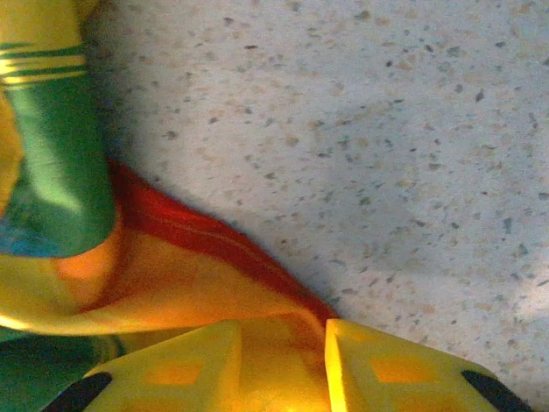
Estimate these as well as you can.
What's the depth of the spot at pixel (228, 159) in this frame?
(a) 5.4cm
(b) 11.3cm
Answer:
(b)
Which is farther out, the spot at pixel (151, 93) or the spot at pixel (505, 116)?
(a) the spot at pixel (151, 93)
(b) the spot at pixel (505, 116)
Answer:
(a)
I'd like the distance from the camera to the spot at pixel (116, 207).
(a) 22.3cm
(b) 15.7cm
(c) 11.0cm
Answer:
(c)
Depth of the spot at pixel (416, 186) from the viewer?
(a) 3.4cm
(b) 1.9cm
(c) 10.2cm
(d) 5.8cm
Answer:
(c)
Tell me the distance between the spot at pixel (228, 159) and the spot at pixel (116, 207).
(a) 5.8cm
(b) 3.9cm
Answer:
(b)
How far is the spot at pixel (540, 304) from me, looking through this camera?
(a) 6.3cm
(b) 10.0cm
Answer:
(b)
